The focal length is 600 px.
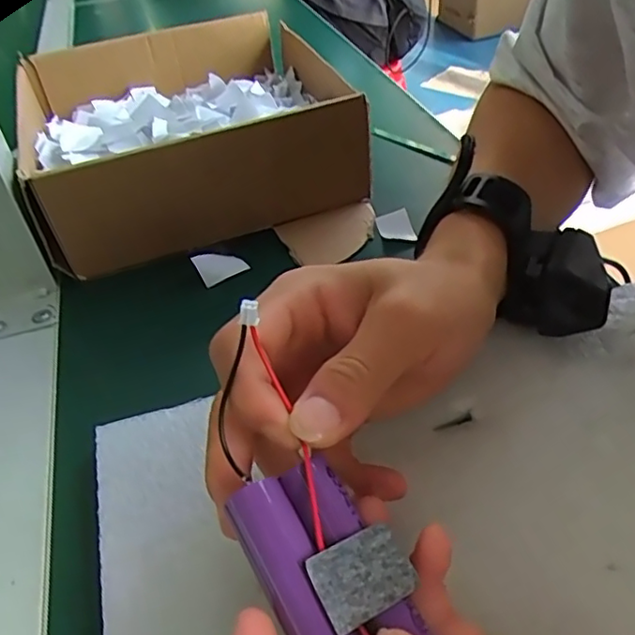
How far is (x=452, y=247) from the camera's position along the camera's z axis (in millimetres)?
250

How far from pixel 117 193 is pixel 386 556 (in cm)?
24.6

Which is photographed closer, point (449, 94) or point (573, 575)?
point (573, 575)

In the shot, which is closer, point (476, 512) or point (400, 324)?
point (400, 324)

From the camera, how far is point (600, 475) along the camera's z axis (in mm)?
231

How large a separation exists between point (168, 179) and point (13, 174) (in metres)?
0.079

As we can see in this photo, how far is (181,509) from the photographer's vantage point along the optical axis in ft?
0.762

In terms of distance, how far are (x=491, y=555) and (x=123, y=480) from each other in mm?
145

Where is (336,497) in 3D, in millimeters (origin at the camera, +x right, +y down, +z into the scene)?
(6, 54, 177)

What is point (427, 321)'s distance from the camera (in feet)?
0.642

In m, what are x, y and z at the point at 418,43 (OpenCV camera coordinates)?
(0.248, -0.670, 1.455)

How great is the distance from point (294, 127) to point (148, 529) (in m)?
0.226

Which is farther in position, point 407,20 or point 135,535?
point 407,20

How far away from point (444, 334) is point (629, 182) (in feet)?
0.783

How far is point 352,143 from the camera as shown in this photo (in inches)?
14.28

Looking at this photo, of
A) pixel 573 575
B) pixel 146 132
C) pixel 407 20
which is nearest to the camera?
pixel 573 575

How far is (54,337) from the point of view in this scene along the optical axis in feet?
1.077

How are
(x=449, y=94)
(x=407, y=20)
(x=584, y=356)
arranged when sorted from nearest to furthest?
(x=584, y=356)
(x=407, y=20)
(x=449, y=94)

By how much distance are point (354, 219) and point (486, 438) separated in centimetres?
18.5

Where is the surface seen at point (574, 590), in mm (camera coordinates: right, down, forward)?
(87, 92, 201)

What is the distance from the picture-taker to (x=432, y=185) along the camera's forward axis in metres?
0.450

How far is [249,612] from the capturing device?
159 mm

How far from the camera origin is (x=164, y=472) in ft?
0.804
